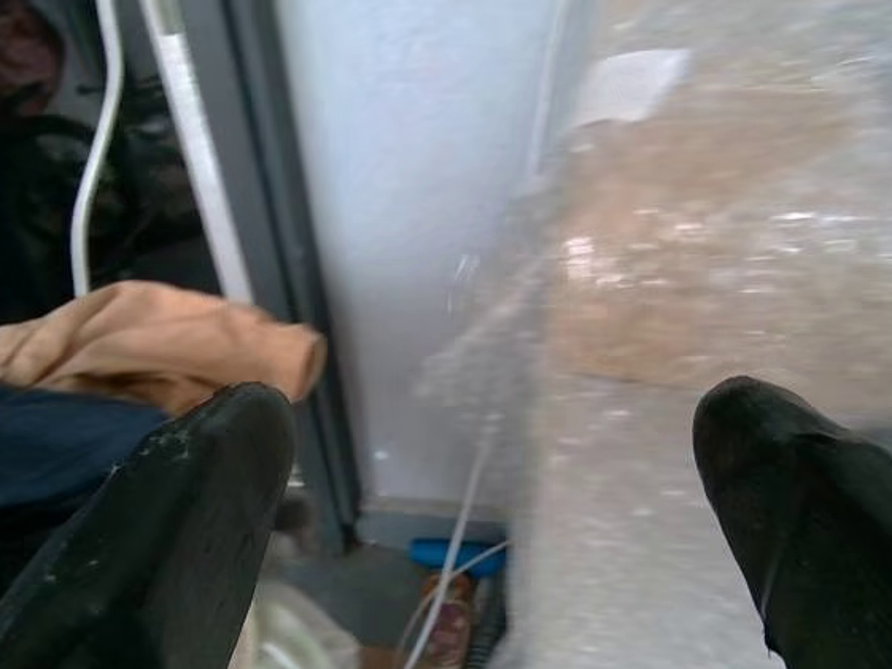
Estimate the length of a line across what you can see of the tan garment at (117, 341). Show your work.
Real size ≈ 18.1 cm
Edges: (6, 325), (320, 372)
Size in the image = √((320 - 6)² + (372 - 325)²) = 317 px
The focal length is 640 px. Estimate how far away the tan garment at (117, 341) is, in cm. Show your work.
Depth = focal length · real size / size in the image = 640 · 18.1 / 317 = 36.5 cm
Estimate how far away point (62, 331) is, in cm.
37.1
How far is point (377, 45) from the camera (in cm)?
59.1
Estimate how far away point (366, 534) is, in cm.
91.0
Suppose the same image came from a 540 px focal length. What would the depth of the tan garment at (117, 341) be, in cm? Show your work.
Depth = focal length · real size / size in the image = 540 · 18.1 / 317 = 30.8 cm
